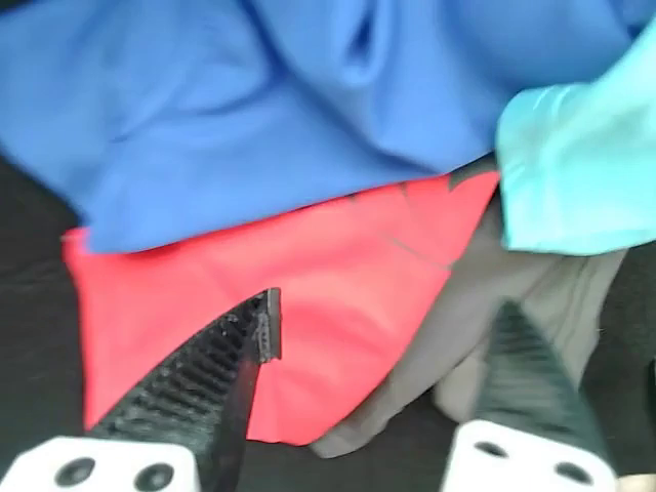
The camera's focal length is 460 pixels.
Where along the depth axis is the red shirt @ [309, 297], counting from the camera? 19.7 cm
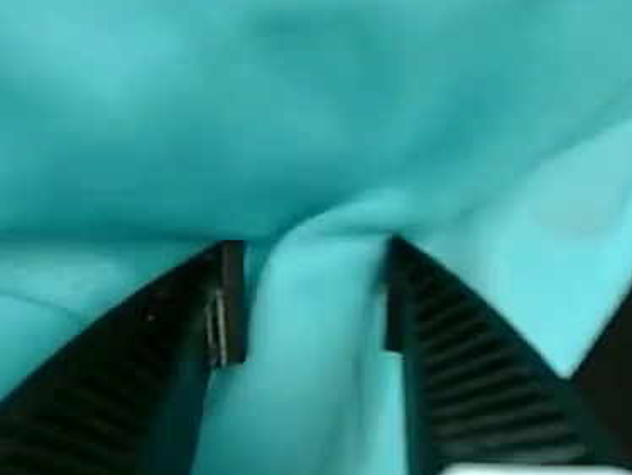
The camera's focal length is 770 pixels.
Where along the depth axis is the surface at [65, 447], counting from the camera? 9.0 cm
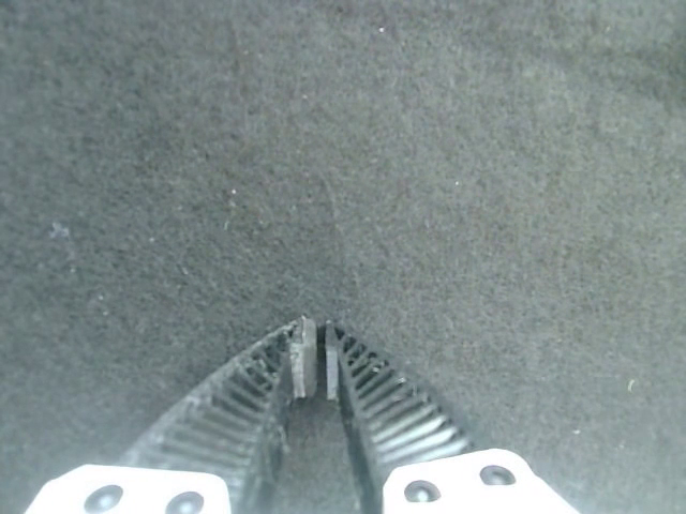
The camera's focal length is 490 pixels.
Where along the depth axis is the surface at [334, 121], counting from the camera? 14.5 cm
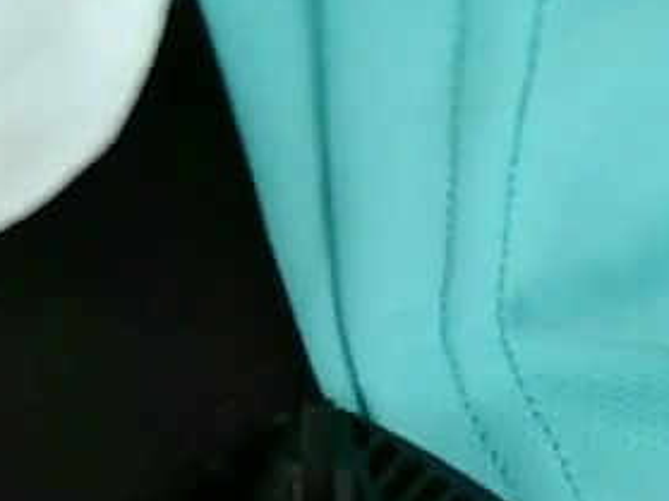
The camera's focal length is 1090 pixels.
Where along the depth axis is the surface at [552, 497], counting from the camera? 15.1 cm
